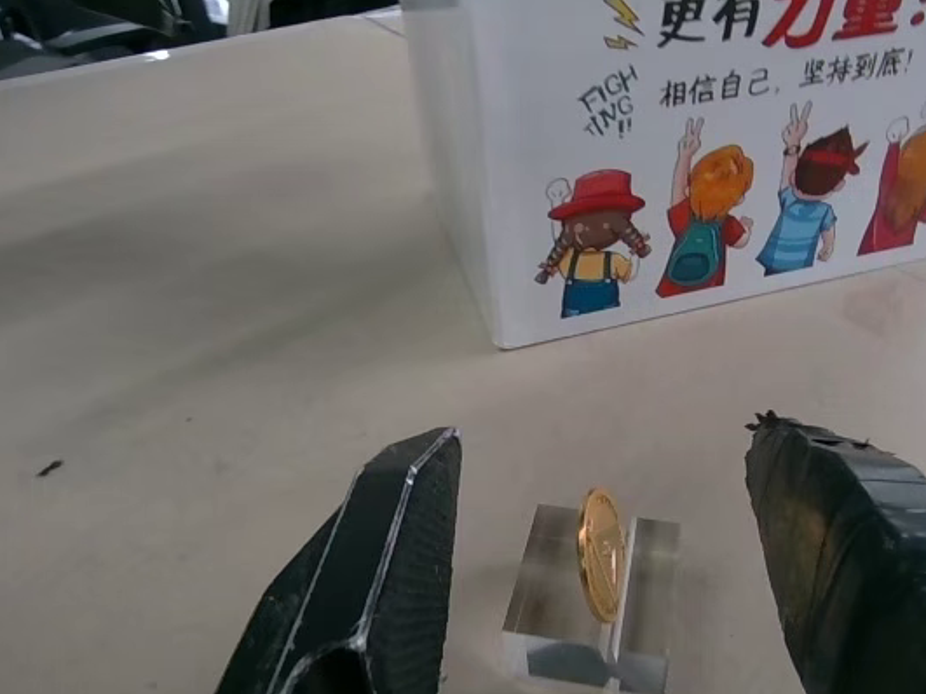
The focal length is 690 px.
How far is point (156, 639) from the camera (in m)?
0.146
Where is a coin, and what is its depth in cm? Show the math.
Pixel: (600, 527)
Endpoints: (601, 490), (601, 619)
Size in the image = 619 − 490 = 129 px
Actual size ≈ 2.4 cm
Distance from the camera = focal length × actual size ÷ size in the image = 690 × 2.4 ÷ 129 = 12.8 cm
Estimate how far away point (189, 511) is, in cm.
17.3
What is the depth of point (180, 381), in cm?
21.4
